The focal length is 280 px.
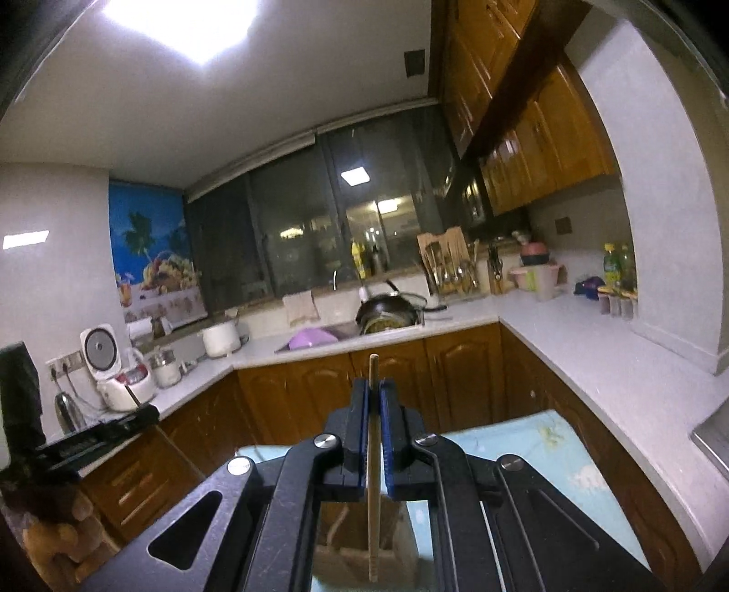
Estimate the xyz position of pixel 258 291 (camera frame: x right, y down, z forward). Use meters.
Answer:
(-0.897, -0.171, 2.120)

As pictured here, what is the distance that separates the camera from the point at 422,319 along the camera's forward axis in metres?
1.371

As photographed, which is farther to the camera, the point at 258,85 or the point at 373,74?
the point at 373,74

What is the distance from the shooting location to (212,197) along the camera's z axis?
80.37 inches

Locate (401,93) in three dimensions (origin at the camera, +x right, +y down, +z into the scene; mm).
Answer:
(214, -1529, 1508)

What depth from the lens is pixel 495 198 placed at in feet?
4.961

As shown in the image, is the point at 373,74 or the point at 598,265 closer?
the point at 598,265

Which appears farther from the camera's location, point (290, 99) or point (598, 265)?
point (290, 99)

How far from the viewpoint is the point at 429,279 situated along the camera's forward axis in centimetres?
154.2

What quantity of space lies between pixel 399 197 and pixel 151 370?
1892 mm

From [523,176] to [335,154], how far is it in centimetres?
136.8

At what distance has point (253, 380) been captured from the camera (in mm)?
1451

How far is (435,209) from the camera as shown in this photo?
70.43 inches

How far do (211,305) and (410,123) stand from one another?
7.194ft

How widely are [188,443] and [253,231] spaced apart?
1640 millimetres

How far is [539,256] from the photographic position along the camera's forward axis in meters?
1.327

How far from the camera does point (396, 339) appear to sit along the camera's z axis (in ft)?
4.118
